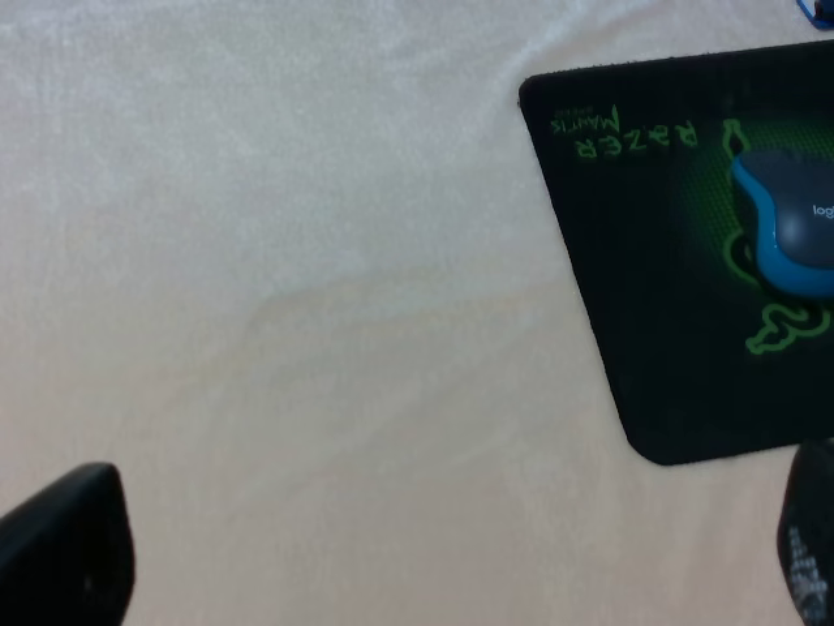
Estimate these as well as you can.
Q: Is the mouse near [783, 188] found on the right side of the jaws from the camera's view?
a: Yes b: No
A: a
Q: Tell me whether the jaws would still fall short of the mouse near [783, 188] once pushed 6.6 in along their axis.
a: Yes b: No
A: a
